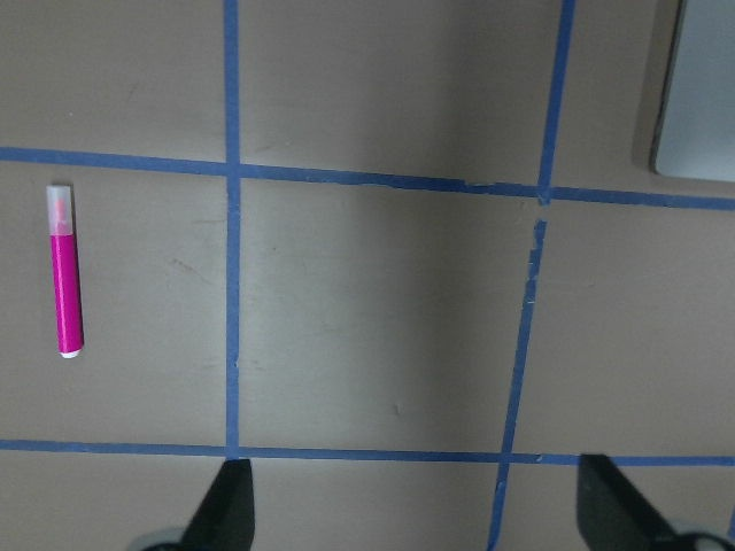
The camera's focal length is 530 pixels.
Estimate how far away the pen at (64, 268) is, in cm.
41.1
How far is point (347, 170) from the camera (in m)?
0.406
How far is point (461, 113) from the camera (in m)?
0.401
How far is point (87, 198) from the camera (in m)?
0.397
